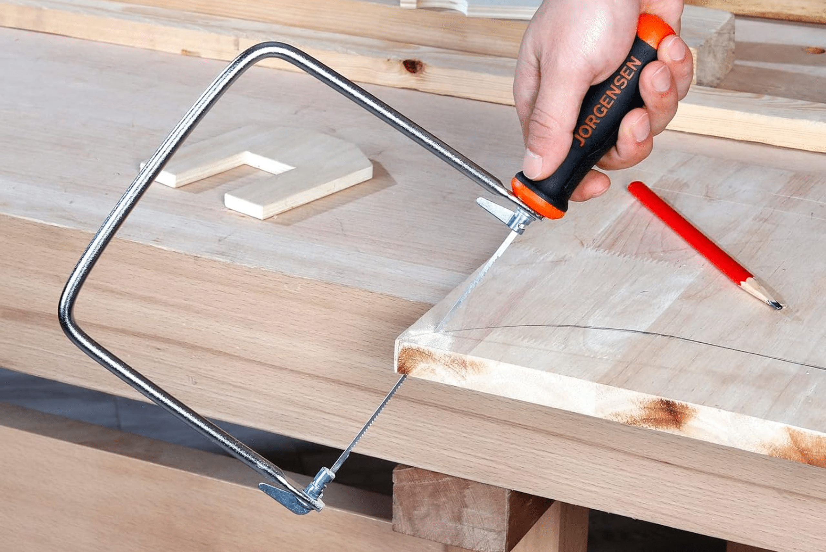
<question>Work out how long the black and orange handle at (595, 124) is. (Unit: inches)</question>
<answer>4.5 inches.</answer>
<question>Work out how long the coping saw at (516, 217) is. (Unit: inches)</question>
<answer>12.5 inches.</answer>
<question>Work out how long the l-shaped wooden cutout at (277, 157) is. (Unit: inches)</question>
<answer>5.4 inches.</answer>
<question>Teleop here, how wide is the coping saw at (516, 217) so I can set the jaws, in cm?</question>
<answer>17.4 centimeters wide.</answer>
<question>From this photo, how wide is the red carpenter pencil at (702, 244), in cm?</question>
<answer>Approximately 0.8 centimeters.</answer>
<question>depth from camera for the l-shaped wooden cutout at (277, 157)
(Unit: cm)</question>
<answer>It's 88.4 centimeters away.</answer>
